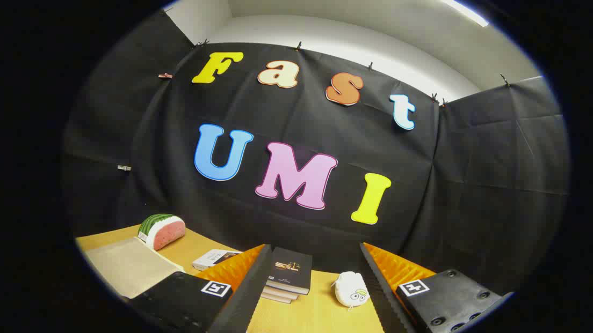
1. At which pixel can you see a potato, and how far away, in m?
No potato in view
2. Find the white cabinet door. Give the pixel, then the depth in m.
No white cabinet door visible
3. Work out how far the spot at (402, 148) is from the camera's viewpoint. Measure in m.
0.884
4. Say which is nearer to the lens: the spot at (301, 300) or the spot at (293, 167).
spot at (301, 300)
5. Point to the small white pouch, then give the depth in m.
(351, 290), 0.431 m
